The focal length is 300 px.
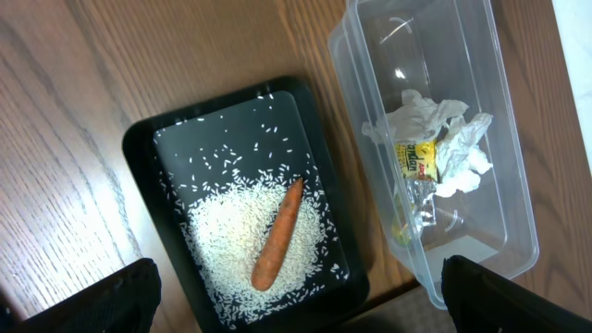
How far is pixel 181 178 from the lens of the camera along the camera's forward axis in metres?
0.32

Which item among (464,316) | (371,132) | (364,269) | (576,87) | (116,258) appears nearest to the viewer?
(464,316)

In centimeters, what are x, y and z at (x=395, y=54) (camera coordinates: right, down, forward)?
(11.6, -13.5, 35.8)

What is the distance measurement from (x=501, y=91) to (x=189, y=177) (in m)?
0.33

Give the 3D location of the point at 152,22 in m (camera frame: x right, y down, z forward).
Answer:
(-0.147, -0.146, 0.301)

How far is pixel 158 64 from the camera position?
0.31 metres

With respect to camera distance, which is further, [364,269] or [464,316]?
[364,269]

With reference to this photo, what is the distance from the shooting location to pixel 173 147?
0.32 m

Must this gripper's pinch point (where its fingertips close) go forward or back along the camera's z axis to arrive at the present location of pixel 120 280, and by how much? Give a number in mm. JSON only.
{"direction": "back", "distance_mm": 20}

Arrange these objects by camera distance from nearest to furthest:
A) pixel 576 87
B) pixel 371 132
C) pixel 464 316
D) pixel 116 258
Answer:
pixel 464 316, pixel 371 132, pixel 116 258, pixel 576 87

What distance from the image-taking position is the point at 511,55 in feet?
1.28

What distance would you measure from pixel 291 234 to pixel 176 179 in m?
0.14

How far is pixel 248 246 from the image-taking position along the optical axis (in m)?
0.34

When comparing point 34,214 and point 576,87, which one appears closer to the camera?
point 34,214

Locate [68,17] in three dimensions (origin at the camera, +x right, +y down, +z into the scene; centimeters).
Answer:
(-22.0, -14.4, 28.6)

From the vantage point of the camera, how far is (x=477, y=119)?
30.8cm

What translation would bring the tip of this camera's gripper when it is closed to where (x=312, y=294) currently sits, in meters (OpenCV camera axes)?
(0.018, 0.124, 0.276)

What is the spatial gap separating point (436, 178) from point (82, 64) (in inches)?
15.87

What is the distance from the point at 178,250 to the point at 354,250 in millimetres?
203

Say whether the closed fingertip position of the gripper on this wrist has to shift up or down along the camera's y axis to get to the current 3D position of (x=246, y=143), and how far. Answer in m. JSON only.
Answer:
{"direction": "up", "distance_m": 0.059}

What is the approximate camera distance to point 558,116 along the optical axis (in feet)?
1.37

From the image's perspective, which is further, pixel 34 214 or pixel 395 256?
pixel 395 256

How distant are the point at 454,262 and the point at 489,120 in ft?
0.89

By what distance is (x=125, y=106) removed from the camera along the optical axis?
12.01 inches

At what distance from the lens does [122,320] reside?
3.07 inches

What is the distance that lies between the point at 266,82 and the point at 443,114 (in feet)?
0.62

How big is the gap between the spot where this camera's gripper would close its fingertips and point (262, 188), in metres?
0.25
